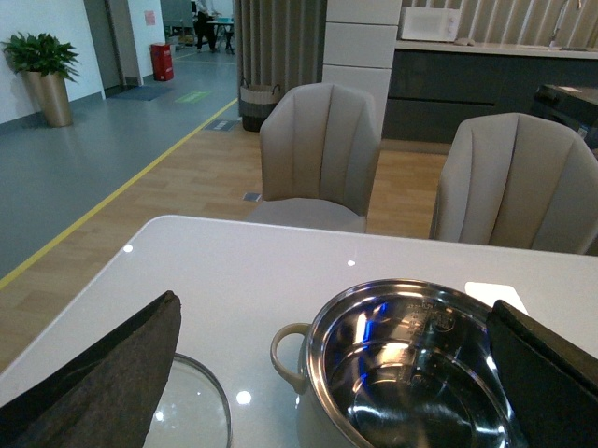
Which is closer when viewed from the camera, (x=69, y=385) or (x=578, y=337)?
(x=69, y=385)

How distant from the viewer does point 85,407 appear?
0.062 meters

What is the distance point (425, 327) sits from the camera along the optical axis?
17.29 inches

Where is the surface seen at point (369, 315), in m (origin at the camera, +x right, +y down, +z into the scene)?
(0.081, 0.098, 0.423)

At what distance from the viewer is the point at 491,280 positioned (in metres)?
0.705

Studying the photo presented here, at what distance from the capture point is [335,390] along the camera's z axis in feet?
1.303

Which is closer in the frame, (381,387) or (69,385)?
(69,385)

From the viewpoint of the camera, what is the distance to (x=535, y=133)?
3.470 feet

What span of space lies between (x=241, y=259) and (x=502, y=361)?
657 millimetres

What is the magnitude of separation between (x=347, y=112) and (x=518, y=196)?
25.85 inches

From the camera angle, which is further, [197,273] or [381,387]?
[197,273]

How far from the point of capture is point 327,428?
31.2cm

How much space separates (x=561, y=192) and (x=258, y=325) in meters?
1.002

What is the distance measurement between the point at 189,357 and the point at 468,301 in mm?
365

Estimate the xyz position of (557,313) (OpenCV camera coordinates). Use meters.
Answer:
(0.446, 0.145, 0.636)

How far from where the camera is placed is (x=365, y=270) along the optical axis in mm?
715

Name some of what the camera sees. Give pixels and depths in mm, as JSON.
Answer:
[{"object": "lid", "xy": [191, 411], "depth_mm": 446}]

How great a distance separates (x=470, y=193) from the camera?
1.089 meters
